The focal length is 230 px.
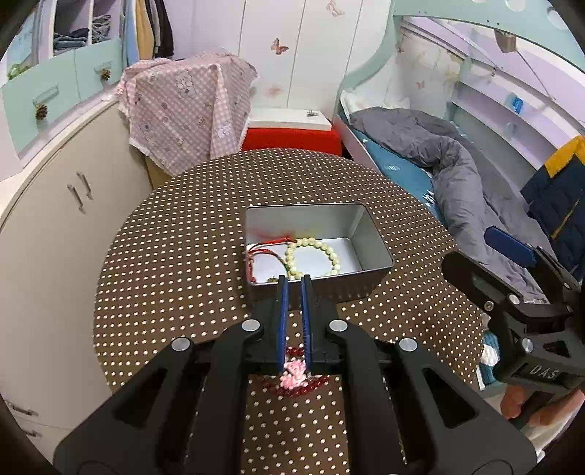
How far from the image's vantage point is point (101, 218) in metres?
0.616

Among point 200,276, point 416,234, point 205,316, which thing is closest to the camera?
point 205,316

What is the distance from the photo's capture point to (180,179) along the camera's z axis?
0.354 meters

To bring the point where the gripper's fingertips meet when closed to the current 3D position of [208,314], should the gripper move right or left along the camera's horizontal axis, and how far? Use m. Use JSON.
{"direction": "left", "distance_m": 0.089}

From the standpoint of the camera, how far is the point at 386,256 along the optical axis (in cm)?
21.8

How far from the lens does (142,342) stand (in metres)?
0.175

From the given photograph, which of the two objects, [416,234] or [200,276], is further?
[416,234]

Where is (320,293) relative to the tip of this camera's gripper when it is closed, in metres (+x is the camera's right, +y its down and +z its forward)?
(0.026, 0.029, 0.078)

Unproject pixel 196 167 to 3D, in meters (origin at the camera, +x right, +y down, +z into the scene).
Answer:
(-0.179, -0.109, 0.383)

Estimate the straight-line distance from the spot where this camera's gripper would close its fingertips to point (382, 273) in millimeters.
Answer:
117

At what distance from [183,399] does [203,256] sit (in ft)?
0.749

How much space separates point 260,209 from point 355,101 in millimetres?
1555

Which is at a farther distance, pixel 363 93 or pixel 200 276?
pixel 363 93

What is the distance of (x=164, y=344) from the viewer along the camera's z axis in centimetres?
18.0

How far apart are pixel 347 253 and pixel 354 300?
0.065 metres

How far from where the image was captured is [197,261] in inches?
10.13

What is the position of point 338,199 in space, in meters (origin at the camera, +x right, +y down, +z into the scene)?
(0.074, -0.045, 0.368)

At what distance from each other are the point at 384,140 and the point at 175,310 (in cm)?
130.7

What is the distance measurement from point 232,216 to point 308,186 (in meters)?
0.142

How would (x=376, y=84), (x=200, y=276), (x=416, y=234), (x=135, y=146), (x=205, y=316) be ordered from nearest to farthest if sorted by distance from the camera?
(x=205, y=316) → (x=200, y=276) → (x=416, y=234) → (x=135, y=146) → (x=376, y=84)

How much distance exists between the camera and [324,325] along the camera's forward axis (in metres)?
0.080

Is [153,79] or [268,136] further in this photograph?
[268,136]

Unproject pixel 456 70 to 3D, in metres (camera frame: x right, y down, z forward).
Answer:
(1.465, -1.412, 1.256)

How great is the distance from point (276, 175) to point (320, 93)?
4.704ft

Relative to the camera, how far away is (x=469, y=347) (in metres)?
0.200

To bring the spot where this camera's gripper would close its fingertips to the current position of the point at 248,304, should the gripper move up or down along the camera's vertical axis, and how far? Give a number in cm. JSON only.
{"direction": "down", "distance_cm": 4.9}

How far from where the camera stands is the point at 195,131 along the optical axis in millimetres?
857
